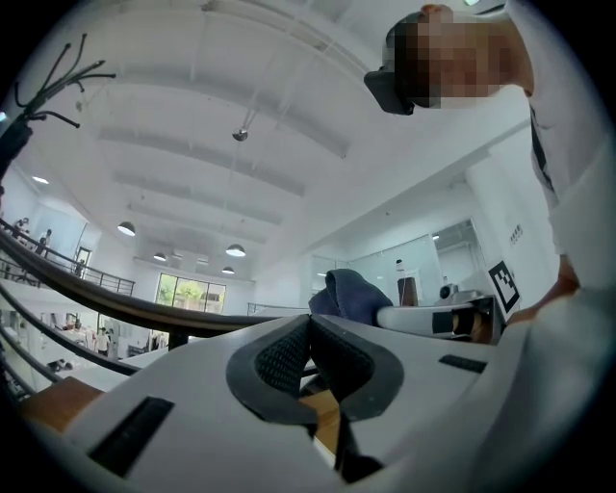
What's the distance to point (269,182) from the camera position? 4.034 m.
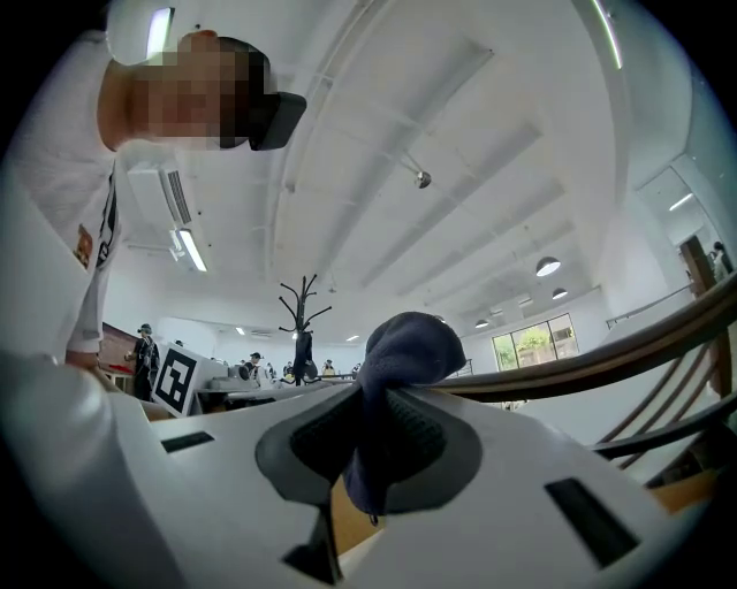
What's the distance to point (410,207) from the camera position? 3.590 m.
